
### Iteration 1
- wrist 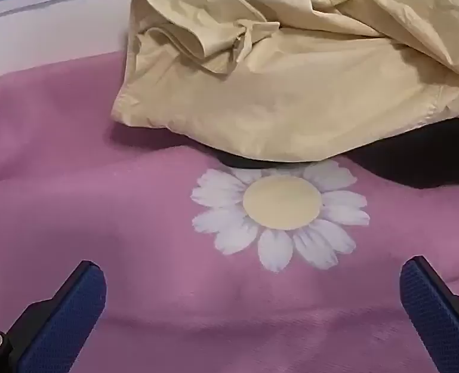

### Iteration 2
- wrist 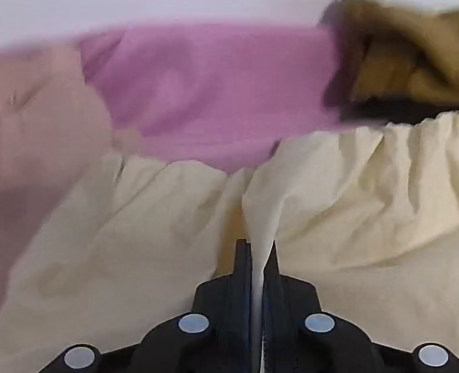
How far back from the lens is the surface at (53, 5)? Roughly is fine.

Roughly 29 centimeters.

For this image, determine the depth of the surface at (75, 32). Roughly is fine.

Roughly 32 centimeters.

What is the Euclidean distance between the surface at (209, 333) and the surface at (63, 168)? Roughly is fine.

Roughly 19 centimeters.

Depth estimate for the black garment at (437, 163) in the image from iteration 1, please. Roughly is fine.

Roughly 29 centimeters.

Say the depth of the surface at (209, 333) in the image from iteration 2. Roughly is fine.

Roughly 8 centimeters.

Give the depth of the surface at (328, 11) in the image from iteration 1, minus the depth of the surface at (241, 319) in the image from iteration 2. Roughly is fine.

18 centimeters.

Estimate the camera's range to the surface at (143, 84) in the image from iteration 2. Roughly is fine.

Roughly 36 centimeters.

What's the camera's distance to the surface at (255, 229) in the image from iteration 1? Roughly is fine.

Roughly 29 centimeters.

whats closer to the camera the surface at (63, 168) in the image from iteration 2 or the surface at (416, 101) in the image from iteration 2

The surface at (63, 168) in the image from iteration 2.

